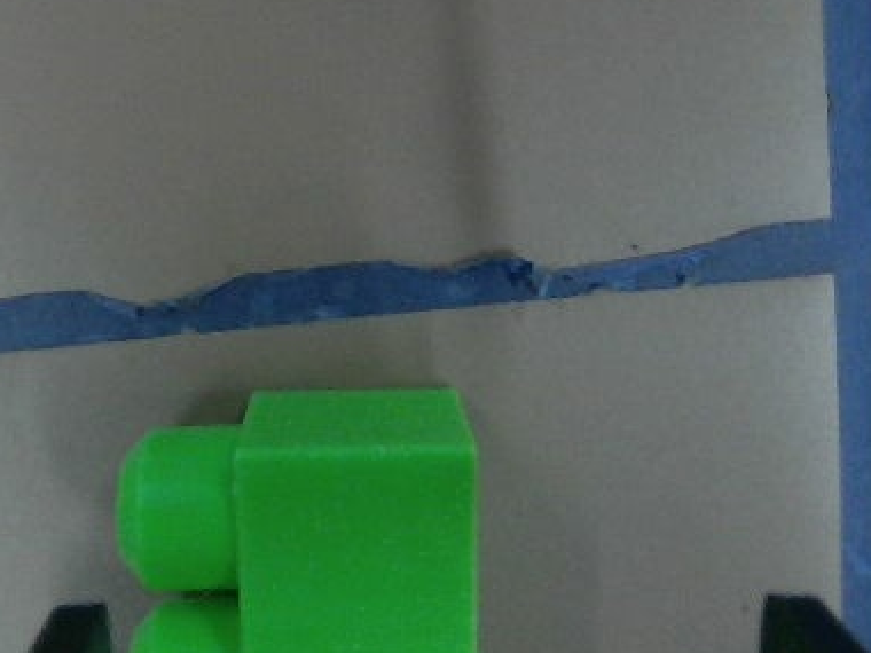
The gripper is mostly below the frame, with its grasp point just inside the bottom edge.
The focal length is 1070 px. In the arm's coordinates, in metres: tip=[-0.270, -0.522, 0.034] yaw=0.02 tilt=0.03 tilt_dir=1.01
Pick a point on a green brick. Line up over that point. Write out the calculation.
Green brick: pixel (340, 585)
Where the gripper would land: (425, 604)
Offset right in the picture ~ -0.013 m
Offset up in the picture ~ 0.003 m
Picture right, in the arm's axes = (cos(yaw), sin(yaw)) = (cos(0.02), sin(0.02)) = (1.000, 0.020)
Picture up, in the arm's axes = (-sin(yaw), cos(yaw)) = (-0.020, 1.000)
Move = offset right * picture right + offset up * picture up = -0.013 * (1.000, 0.020) + 0.003 * (-0.020, 1.000) = (-0.013, 0.003) m
Target = tip + move = (-0.270, -0.522) + (-0.013, 0.003) = (-0.283, -0.519) m
Distance to move = sqrt((-0.013)**2 + 0.003**2) = 0.013 m
Lined up already (within 0.02 m)? 0.013 < 0.02, so yes
